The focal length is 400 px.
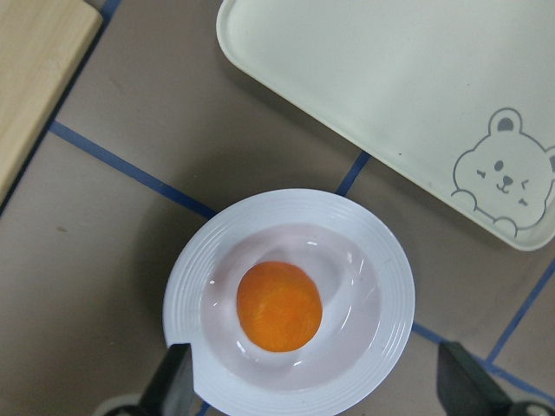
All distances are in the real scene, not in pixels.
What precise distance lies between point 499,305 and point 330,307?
7.40 inches

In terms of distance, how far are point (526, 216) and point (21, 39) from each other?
0.478 meters

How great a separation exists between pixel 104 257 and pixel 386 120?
0.279 meters

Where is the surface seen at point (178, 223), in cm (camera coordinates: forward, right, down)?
(35.5, -9.0, 1.2)

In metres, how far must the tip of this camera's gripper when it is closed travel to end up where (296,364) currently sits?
0.243

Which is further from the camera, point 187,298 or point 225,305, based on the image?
point 225,305

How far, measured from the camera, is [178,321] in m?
0.340

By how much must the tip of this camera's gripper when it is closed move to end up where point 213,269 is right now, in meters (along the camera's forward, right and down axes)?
(0.183, -0.069, -0.006)

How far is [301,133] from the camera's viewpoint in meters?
0.358

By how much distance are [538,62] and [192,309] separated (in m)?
0.390

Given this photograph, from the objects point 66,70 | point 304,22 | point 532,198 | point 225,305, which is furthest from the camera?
point 532,198

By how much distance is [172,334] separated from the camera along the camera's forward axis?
1.113 feet

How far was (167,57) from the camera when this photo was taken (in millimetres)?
329

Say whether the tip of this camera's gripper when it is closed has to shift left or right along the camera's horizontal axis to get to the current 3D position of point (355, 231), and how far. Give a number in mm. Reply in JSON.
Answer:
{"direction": "right", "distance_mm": 53}

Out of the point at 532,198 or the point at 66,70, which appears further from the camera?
the point at 532,198

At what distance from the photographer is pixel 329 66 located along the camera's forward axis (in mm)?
348

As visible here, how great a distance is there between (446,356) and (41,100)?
0.330 meters

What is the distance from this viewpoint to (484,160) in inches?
15.29

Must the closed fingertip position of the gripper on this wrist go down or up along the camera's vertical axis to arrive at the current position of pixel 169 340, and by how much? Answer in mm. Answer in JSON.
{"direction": "down", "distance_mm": 52}

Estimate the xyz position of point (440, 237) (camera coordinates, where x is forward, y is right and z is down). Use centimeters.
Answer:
(39.8, 15.9, 2.8)

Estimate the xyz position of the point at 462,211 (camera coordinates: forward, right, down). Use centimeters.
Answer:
(38.9, 17.7, 0.1)

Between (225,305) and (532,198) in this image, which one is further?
(532,198)

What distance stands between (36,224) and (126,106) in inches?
4.90

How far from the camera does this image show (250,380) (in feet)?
1.218

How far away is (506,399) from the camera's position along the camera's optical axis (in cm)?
11.3

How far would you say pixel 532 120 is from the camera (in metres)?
0.388

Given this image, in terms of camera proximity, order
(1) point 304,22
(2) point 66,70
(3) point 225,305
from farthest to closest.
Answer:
(3) point 225,305, (1) point 304,22, (2) point 66,70
